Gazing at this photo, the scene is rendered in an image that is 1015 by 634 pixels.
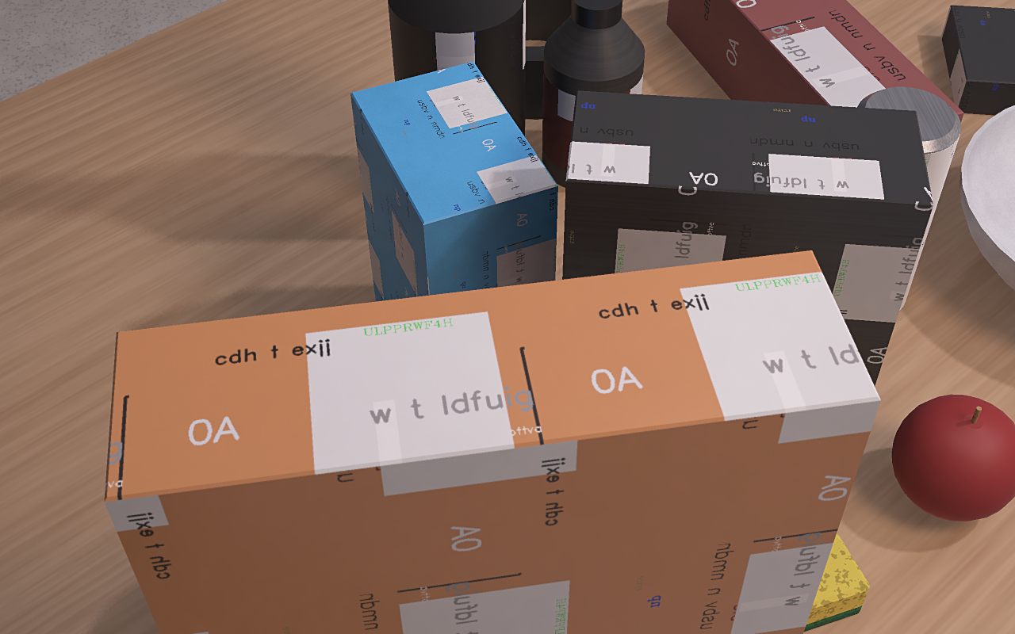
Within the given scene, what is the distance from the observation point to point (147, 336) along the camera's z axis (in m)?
0.347

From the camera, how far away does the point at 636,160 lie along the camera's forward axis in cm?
51.9

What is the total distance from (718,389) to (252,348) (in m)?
0.126

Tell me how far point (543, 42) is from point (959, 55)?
0.948 feet

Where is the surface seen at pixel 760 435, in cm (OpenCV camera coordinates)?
(6.7, 3.1, 33.4)

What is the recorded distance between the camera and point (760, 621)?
41.1 centimetres

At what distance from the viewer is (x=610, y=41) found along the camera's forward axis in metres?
0.741

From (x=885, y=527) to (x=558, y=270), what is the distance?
243 millimetres

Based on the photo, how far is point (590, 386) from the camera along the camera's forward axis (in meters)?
0.334

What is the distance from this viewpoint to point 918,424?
2.028 feet

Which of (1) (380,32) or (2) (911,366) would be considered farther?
(1) (380,32)

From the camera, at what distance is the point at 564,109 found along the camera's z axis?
2.516ft

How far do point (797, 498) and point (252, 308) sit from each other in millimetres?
450

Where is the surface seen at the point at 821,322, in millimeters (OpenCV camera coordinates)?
(86, 2, 349)

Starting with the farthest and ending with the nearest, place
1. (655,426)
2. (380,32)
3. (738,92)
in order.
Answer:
(380,32)
(738,92)
(655,426)

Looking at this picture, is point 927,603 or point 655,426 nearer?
point 655,426

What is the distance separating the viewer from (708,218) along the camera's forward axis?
20.38 inches
